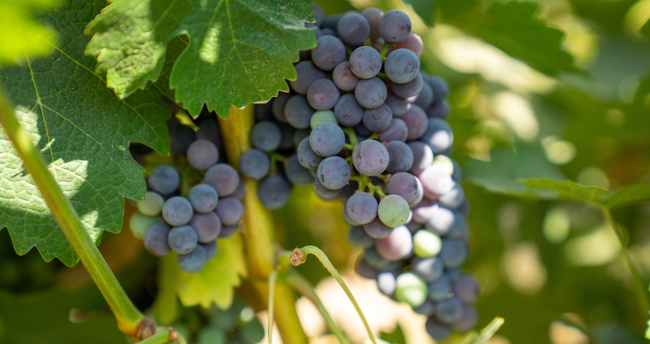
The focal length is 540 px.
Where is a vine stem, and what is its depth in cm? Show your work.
Pixel: (629, 261)
Edges: (605, 207), (646, 312)
Span in pixels = √((646 - 605)² + (312 - 207)²) = 113 px
True span ≈ 5.2 cm
Depth = focal length × true span / span in pixels = 540 × 5.2 / 113 = 24.8 cm
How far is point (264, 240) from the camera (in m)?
0.240
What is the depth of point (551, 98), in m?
0.366
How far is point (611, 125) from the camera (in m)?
0.329
